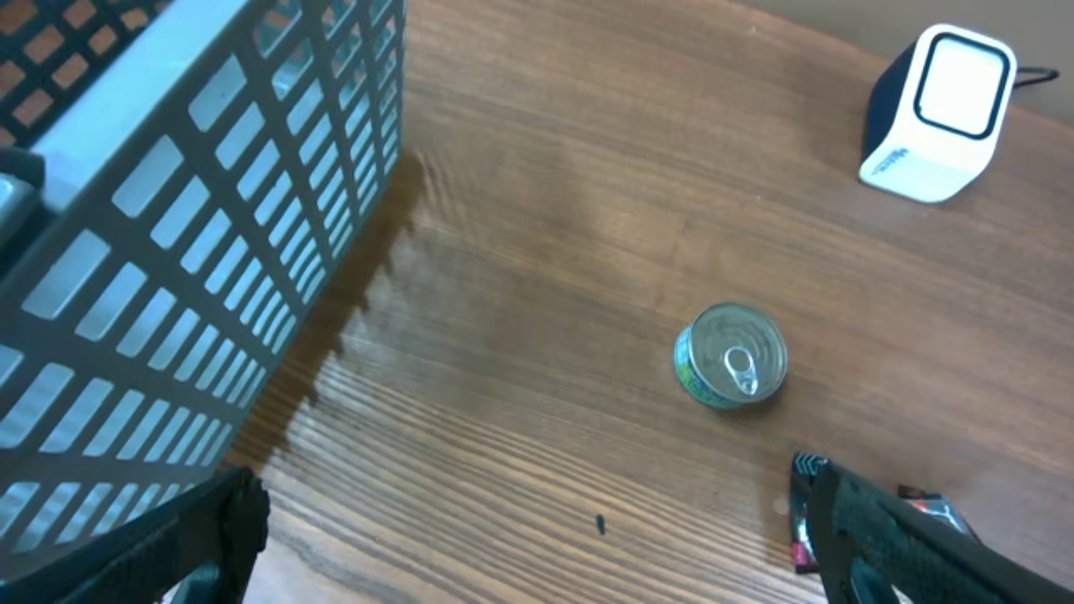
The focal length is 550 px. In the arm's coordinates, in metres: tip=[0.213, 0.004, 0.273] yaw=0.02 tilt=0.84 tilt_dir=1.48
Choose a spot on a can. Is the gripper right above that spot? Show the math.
Can: pixel (732, 359)
Where the gripper would land: (479, 514)
Gap right in the image: about 0.174 m
Gap up in the image: about 0.105 m
Image right, in the arm's axes = (cos(yaw), sin(yaw)) = (cos(0.02), sin(0.02)) = (1.000, 0.020)
Image up, in the arm's axes = (-sin(yaw), cos(yaw)) = (-0.020, 1.000)
Move = gap right * image right + gap up * image up = 0.174 * (1.000, 0.020) + 0.105 * (-0.020, 1.000) = (0.172, 0.108) m
Goal = tip + move = (0.213, 0.004) + (0.172, 0.108) = (0.385, 0.112) m
Length of the move = sqrt(0.172^2 + 0.108^2) = 0.203 m
Lined up (within 0.02 m)? 0.203 >= 0.02, so no
